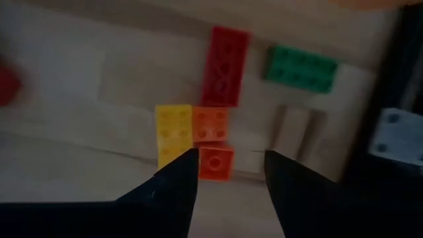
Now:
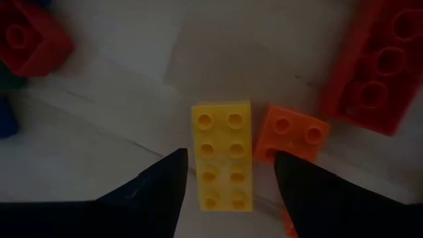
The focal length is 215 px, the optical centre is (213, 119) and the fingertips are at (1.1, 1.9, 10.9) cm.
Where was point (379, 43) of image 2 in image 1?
[219, 58]
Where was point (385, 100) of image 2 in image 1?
[230, 88]
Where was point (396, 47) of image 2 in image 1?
[227, 59]
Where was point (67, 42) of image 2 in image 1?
[14, 81]
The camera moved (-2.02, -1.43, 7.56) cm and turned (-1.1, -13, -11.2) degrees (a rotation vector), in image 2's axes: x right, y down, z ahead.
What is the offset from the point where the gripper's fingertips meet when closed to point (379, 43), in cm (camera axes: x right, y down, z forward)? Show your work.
Same point in image 1: (219, 58)
Lens distortion: small
With the camera's turn undone = (219, 58) rotated by (1.1, 13, 11.2) degrees = (282, 58)
Parallax in x = 282 − 379 = -97 px
Pixels from centre = 282 − 213 = 69 px
Depth = (focal length × move right − pixels from centre × move ahead) ÷ parallax = (215 × (-2.02) − 69 × 7.56) ÷ (-97) = (-434.3 − 521.64) ÷ (-97) = -955.94 ÷ (-97) = 9.9 cm
Right of the camera = (x − centre x) × depth ÷ focal length = (379 − 213) × 9.9 ÷ 215 = 7.6 cm
Down from the camera = (y − centre y) × depth ÷ focal length = (43 − 119) × 9.9 ÷ 215 = -3.5 cm
Offset = (right, down, depth) − fingertips = (7.6, -3.5, 9.9) − (1.1, 1.9, 10.9) = (6.5, -5.4, -1.0) cm
Between the fingers? no
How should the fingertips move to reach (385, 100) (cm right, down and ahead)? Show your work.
Same point in image 1: (230, 88)
Lens distortion: small
With the camera's turn undone = (230, 88) rotated by (1.1, 13, 11.2) degrees = (287, 91)
Parallax in x = 287 − 385 = -98 px
Pixels from centre = 287 − 213 = 74 px
Depth = (focal length × move right − pixels from centre × move ahead) ÷ parallax = (215 × (-2.02) − 74 × 7.56) ÷ (-98) = (-434.3 − 559.44) ÷ (-98) = -993.74 ÷ (-98) = 10.1 cm
Right of the camera = (x − centre x) × depth ÷ focal length = (385 − 213) × 10.1 ÷ 215 = 8.1 cm
Down from the camera = (y − centre y) × depth ÷ focal length = (100 − 119) × 10.1 ÷ 215 = -0.9 cm
Offset = (right, down, depth) − fingertips = (8.1, -0.9, 10.1) − (1.1, 1.9, 10.9) = (7.0, -2.8, -0.8) cm
Between the fingers? no
